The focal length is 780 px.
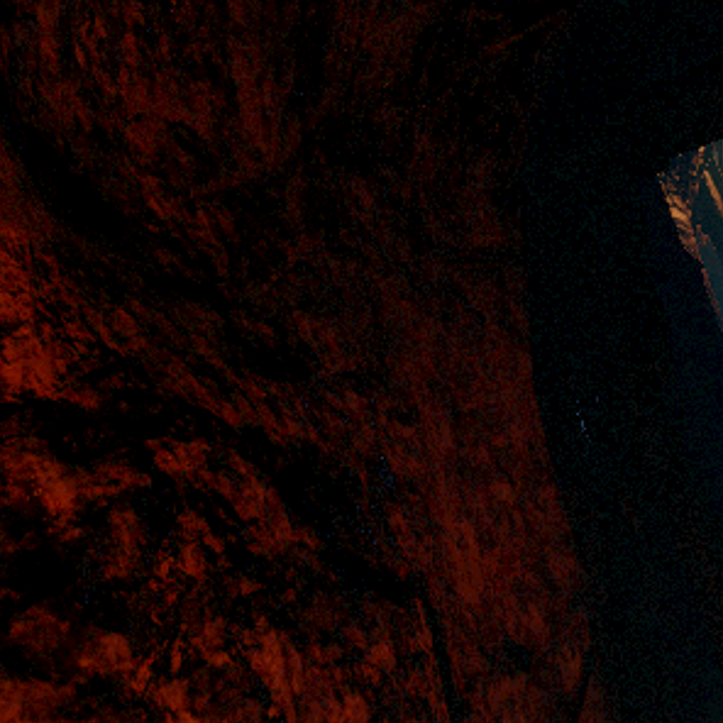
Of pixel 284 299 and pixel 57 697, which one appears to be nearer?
pixel 57 697

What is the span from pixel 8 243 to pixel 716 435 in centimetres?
565

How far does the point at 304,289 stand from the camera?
237 centimetres

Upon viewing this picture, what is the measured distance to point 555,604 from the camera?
314cm

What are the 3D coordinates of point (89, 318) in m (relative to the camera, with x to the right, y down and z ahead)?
(-0.47, -0.09, 1.55)

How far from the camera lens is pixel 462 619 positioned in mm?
2818

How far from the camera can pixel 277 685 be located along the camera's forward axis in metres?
1.89

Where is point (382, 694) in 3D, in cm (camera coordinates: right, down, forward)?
(8, 83, 219)

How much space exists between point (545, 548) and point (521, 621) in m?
0.27

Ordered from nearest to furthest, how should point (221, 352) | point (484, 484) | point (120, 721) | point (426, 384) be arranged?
1. point (120, 721)
2. point (221, 352)
3. point (426, 384)
4. point (484, 484)

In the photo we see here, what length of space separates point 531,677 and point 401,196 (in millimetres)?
1883

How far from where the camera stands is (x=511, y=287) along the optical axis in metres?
2.81

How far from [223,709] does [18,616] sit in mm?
541

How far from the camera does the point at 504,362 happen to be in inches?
113

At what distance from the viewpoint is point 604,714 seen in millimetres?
3480

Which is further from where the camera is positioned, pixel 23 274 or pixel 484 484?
pixel 484 484

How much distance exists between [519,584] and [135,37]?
2.28 meters

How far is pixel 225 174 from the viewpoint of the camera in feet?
7.14

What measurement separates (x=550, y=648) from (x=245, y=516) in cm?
181

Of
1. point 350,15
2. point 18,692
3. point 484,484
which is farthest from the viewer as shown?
point 484,484

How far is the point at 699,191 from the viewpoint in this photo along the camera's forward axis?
404 inches

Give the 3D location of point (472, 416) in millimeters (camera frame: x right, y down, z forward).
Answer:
(418, 187, 2876)
